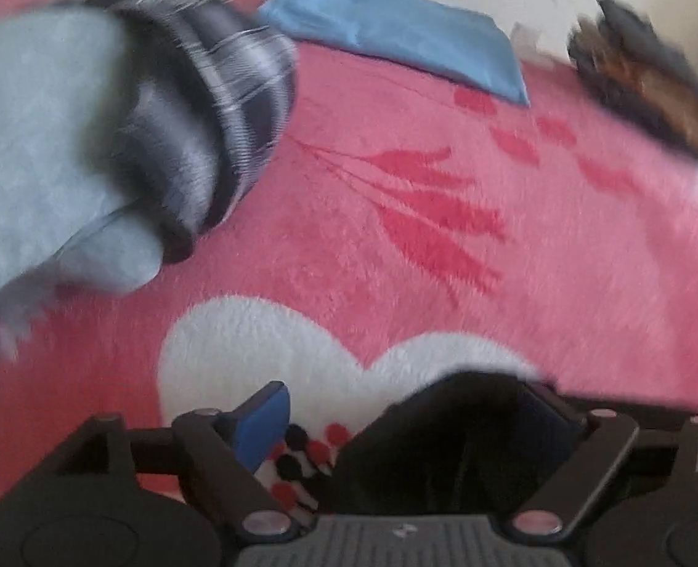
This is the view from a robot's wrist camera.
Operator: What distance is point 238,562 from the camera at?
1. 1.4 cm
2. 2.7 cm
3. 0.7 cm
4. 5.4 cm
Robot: 4
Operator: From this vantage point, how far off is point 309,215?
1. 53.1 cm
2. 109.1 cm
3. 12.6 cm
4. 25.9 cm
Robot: 4
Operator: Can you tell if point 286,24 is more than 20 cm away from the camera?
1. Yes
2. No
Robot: 1
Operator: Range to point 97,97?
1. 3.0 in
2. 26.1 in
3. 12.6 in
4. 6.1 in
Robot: 4
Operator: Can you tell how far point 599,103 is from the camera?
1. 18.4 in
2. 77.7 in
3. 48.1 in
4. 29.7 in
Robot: 1
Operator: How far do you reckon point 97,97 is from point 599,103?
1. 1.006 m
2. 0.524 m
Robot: 2
